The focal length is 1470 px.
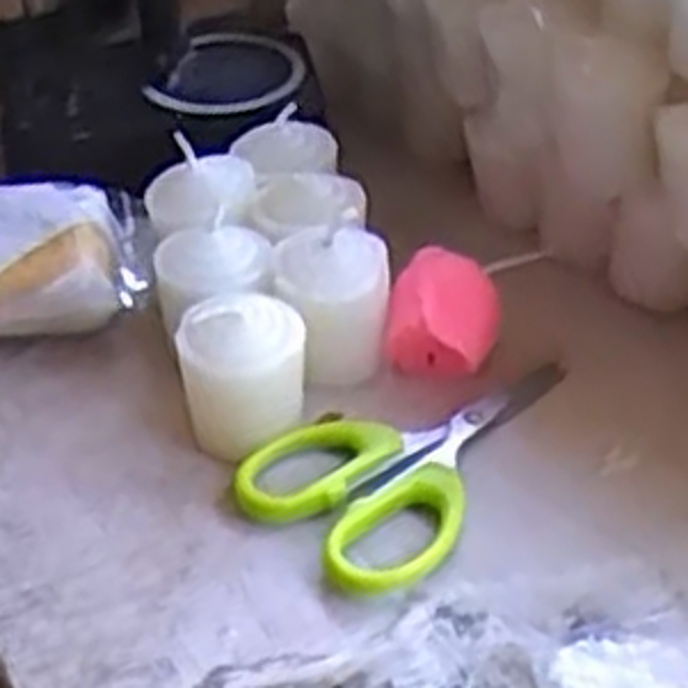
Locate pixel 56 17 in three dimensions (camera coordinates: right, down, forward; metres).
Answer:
(-0.126, -0.143, 0.641)

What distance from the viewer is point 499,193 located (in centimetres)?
55.2

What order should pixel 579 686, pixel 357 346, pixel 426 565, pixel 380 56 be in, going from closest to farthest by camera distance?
pixel 579 686 → pixel 426 565 → pixel 357 346 → pixel 380 56

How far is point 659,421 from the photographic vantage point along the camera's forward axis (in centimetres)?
46.9

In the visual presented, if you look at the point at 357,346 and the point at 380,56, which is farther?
the point at 380,56

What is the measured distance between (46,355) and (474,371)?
0.145 metres

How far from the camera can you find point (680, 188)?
1.445 feet

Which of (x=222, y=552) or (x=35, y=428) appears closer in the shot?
(x=222, y=552)

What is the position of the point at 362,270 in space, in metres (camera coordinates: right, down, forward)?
(0.006, -0.023, 0.468)

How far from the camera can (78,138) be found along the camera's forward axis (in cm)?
55.3

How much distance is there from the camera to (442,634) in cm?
40.8

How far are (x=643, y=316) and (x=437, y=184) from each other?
0.414 feet

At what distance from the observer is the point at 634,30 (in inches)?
18.38

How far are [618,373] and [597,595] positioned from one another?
9.4 centimetres

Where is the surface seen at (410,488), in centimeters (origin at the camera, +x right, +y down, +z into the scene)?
(2.0, 4.2, 44.1)

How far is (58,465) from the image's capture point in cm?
46.7

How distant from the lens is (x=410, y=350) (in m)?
0.475

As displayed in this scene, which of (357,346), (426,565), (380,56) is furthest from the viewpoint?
(380,56)

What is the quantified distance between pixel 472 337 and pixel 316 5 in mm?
204

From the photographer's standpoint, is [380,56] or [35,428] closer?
[35,428]

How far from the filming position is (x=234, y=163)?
522 millimetres

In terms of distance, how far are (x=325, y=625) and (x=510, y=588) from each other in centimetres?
5.3

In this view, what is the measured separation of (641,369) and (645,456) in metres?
0.042
